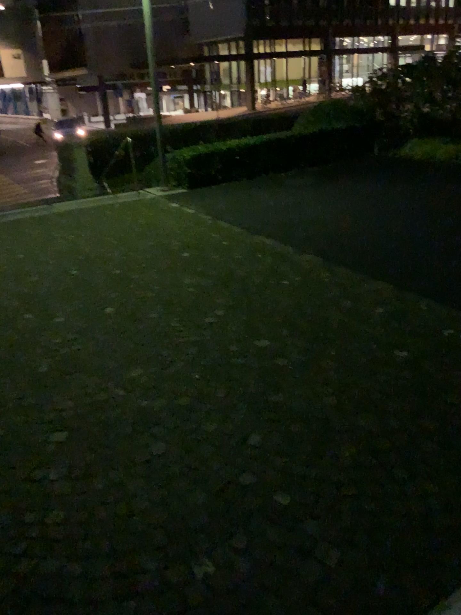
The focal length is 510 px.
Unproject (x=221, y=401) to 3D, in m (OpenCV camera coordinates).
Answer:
(-0.05, 0.61, 3.10)

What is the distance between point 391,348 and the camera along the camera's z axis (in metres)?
3.50

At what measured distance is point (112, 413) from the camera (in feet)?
9.96

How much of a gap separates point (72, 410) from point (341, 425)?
5.19 feet

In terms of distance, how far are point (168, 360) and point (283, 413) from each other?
1026mm

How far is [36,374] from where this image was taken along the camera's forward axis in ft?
11.5

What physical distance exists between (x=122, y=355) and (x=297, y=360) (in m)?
1.26

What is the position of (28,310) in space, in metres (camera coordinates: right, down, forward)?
(-1.79, 0.08, 4.57)

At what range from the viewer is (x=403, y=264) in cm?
491

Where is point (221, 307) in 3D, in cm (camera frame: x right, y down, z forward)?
(-7, 6, 433)

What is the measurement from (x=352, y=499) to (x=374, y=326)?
1.75m

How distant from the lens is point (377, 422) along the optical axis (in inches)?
109

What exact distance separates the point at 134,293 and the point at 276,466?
2662 mm

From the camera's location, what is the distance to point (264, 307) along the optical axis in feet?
14.0

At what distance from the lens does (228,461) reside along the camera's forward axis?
2582 mm

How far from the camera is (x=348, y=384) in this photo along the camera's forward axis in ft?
10.3

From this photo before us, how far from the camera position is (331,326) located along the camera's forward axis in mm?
3861
